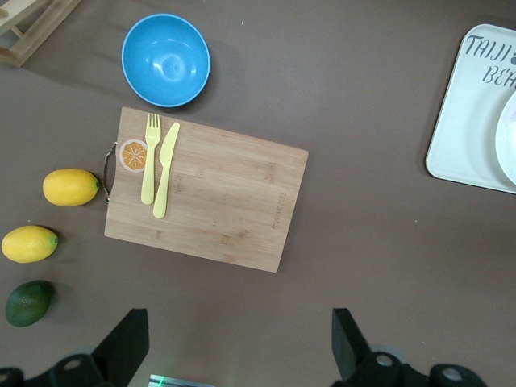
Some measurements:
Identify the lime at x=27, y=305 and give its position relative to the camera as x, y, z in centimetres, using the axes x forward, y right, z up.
(54.9, -41.3, -19.3)
